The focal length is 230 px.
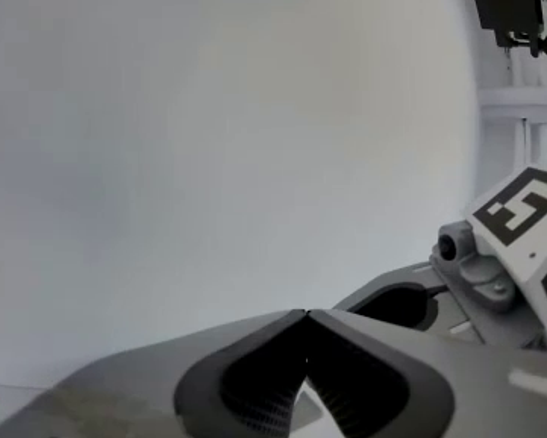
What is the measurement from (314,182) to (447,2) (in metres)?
1.38

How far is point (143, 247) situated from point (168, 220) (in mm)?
47

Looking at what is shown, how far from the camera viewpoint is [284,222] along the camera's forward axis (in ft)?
1.26

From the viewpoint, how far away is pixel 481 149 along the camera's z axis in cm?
140.3

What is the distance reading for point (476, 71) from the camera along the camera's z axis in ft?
3.60

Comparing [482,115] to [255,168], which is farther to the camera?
[482,115]

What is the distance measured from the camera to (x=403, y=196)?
62.5 cm

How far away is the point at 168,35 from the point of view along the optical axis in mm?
224

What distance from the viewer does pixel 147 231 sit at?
27.2 cm

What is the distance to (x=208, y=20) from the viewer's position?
24.2cm

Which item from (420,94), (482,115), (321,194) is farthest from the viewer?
(482,115)

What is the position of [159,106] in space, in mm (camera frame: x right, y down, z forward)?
(-141, -133, 245)

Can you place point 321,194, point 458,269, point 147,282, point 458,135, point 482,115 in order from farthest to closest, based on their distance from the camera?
point 482,115 → point 458,135 → point 321,194 → point 147,282 → point 458,269

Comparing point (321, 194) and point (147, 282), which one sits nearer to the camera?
point (147, 282)

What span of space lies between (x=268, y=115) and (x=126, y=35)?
0.727ft

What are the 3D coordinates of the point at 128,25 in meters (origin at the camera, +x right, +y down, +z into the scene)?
(-0.181, -0.224, 0.194)

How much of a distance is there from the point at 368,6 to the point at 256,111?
17.68 inches

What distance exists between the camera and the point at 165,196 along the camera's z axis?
27.5 centimetres

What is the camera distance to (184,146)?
0.894 ft

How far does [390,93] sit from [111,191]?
63.2 centimetres

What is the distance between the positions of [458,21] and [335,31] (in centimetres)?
128.2

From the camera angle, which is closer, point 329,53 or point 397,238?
point 329,53

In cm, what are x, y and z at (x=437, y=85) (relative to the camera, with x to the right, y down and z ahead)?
(64.4, -52.0, 67.7)
